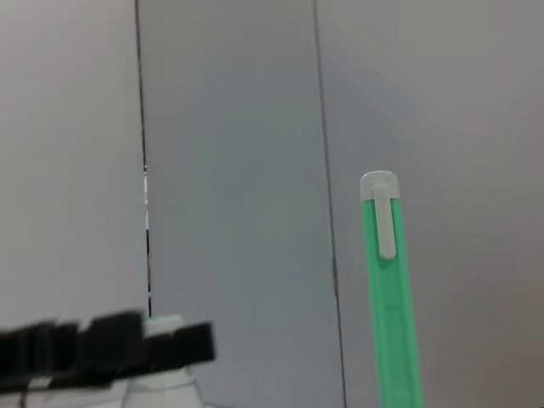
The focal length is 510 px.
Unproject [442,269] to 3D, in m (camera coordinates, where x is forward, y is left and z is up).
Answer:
(0.521, -0.166, -0.064)

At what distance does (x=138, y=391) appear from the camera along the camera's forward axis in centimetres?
33.5

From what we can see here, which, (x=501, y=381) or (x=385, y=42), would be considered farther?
(x=385, y=42)

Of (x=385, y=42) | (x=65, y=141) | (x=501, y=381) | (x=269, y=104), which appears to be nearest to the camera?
(x=501, y=381)

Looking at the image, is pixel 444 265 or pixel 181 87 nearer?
pixel 444 265

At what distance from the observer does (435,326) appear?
52.5 centimetres

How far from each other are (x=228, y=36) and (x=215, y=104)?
0.326 feet

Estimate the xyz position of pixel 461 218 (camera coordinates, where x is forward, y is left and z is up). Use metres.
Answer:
(0.508, -0.180, -0.013)

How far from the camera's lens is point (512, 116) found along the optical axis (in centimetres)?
47.5

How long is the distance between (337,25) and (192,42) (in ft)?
0.97

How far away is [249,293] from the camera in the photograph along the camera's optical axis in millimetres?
723

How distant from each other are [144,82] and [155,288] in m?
0.37

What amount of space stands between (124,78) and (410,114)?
0.56 meters

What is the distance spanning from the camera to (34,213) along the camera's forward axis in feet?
2.56

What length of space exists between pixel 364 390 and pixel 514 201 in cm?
26.9

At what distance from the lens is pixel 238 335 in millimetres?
737

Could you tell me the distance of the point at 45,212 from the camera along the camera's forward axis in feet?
2.59

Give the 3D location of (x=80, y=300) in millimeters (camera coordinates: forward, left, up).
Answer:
(815, 310, -150)

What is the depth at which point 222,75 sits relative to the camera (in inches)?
30.47

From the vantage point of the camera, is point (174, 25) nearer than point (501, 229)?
No

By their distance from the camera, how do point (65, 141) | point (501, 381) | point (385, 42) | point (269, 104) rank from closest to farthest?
point (501, 381) → point (385, 42) → point (269, 104) → point (65, 141)

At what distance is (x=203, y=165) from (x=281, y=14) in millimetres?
253

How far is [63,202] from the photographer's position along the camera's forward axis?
81.0cm
